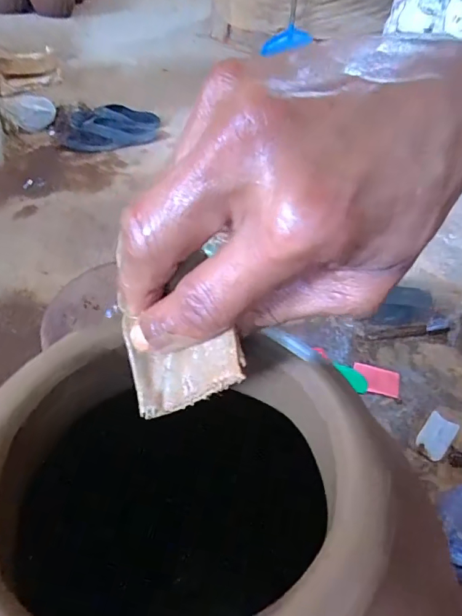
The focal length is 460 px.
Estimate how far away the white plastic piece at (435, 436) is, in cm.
62.9
